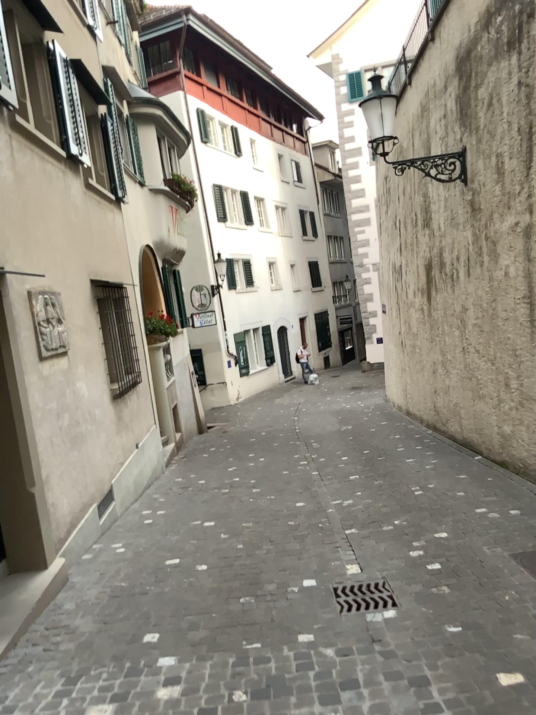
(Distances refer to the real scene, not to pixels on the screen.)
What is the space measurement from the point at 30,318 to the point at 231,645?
3.01m

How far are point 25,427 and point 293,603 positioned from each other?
7.84 ft

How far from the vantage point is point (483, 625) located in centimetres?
317

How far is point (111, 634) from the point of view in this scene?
3666 mm

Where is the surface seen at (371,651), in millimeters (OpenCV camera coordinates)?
(531, 1533, 3084)

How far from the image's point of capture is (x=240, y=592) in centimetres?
408

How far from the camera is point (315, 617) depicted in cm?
357

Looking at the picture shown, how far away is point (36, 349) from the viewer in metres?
4.93

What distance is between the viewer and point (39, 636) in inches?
147

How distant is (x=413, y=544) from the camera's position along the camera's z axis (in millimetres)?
4535

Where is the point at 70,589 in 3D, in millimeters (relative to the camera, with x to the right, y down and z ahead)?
(-1514, 1776, 4512)

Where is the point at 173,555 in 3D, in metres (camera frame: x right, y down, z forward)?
(-0.80, 1.68, 4.97)

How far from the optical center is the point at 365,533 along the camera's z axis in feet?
16.2

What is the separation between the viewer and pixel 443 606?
11.4ft
